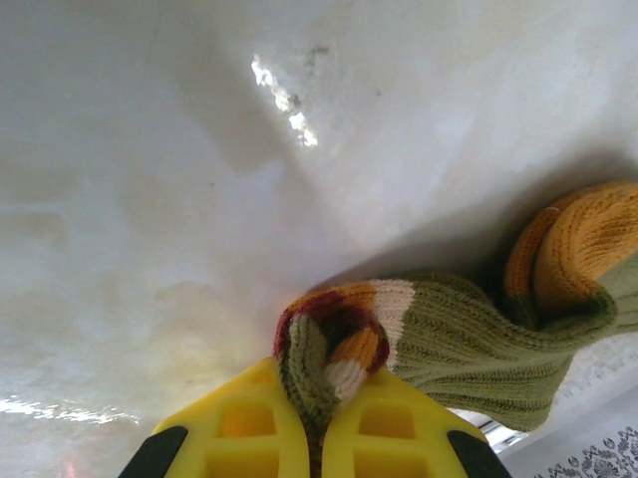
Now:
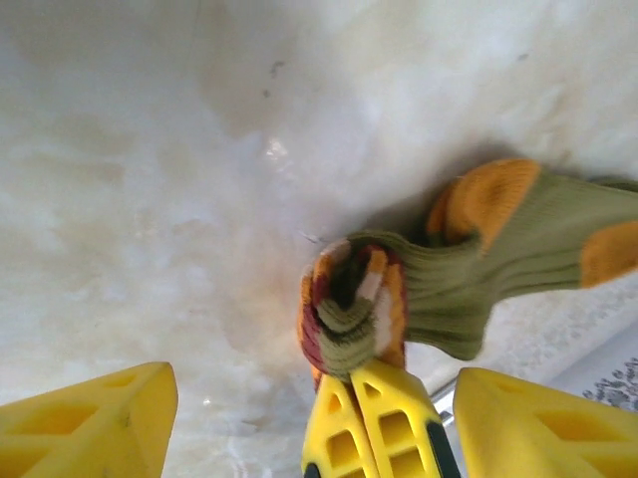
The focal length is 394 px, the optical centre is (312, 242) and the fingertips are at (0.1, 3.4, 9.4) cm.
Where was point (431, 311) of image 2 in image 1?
[485, 375]
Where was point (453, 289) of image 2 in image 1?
[528, 357]
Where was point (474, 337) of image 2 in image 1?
[541, 404]
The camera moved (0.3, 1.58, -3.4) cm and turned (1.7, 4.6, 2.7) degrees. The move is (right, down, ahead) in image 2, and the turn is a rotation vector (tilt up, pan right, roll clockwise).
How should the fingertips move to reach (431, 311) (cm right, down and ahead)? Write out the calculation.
In image 1: (485, 375)
Lens distortion: small
Without the rotation = (485, 375) rotated by (-1.7, -4.6, -2.7) degrees = (456, 376)
Disparity in y = 376 - 311 = 65 px
Pixels from centre = 376 - 242 = 134 px
Depth = (focal length * move down - pixels from centre * move ahead) / disparity = (394 * 1.58 - 134 * (-3.4)) / 65 = (622.52 - (-455.6)) / 65 = 1078.12 / 65 = 16.6 cm
Right of the camera = (x - centre x) * depth / focal length = (431 - 312) * 16.6 / 394 = 5.0 cm
Down from the camera = (y - centre y) * depth / focal length = (311 - 242) * 16.6 / 394 = 2.9 cm
From the fingertips = (right, down, depth) - fingertips = (5.0, 2.9, 16.6) - (0.1, 3.4, 9.4) = (4.9, -0.5, 7.2) cm
Is that point where the fingertips would close? no
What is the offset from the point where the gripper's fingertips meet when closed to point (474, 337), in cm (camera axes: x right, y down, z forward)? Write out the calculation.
In image 1: (541, 404)
Lens distortion: small
Without the rotation = (541, 404) rotated by (-1.7, -4.6, -2.7) degrees = (510, 401)
Disparity in y = 401 - 337 = 64 px
Pixels from centre = 401 - 242 = 159 px
Depth = (focal length * move down - pixels from centre * move ahead) / disparity = (394 * 1.58 - 159 * (-3.4)) / 64 = (622.52 - (-540.6)) / 64 = 1163.12 / 64 = 18.2 cm
Right of the camera = (x - centre x) * depth / focal length = (474 - 312) * 18.2 / 394 = 7.5 cm
Down from the camera = (y - centre y) * depth / focal length = (337 - 242) * 18.2 / 394 = 4.4 cm
From the fingertips = (right, down, depth) - fingertips = (7.5, 4.4, 18.2) - (0.1, 3.4, 9.4) = (7.4, 1.0, 8.8) cm
Is that point where the fingertips would close? no
